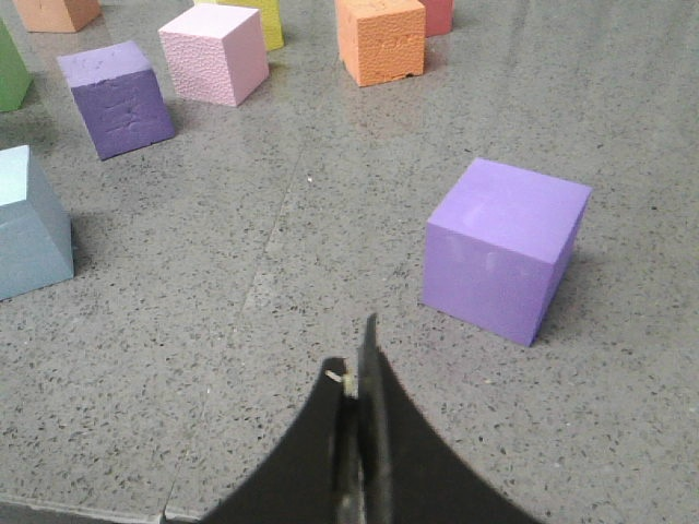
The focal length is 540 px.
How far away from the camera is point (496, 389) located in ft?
0.829

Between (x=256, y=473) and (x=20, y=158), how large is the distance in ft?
1.011

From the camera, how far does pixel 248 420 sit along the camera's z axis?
24.8cm

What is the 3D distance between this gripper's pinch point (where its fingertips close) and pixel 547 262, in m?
0.141

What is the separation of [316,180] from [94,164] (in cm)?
17.2

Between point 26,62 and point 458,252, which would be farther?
point 26,62

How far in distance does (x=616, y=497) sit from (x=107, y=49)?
1.417 ft

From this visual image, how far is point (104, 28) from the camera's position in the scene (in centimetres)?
60.4

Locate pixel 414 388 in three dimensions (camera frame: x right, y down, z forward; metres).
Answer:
(0.032, 0.066, 0.255)

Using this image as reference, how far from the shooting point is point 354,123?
431 millimetres

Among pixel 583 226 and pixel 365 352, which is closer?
pixel 365 352

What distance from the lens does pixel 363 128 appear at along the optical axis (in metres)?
0.426

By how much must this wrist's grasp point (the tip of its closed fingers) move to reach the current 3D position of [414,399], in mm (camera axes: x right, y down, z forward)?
(29, 38, 135)

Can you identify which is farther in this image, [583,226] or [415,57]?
[415,57]

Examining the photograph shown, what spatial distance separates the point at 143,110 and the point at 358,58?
18.0 cm

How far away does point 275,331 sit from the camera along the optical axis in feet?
0.932

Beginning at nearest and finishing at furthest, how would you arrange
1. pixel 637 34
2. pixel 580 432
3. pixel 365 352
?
pixel 365 352 < pixel 580 432 < pixel 637 34

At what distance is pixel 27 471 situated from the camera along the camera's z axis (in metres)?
0.237

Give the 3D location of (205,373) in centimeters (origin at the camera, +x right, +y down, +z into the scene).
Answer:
(-7.0, 6.2, 26.8)

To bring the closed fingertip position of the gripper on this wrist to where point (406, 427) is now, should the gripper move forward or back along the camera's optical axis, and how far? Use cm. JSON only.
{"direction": "back", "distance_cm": 3.3}

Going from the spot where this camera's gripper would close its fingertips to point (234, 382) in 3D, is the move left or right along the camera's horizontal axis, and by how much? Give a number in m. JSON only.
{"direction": "left", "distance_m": 0.058}

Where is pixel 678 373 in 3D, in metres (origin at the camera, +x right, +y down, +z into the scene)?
(0.156, 0.058, 0.254)

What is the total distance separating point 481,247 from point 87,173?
0.302 metres

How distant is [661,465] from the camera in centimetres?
22.4

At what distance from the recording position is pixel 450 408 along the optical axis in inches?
9.71

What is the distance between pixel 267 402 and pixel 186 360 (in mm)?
51

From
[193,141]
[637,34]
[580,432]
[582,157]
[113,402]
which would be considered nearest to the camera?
[580,432]
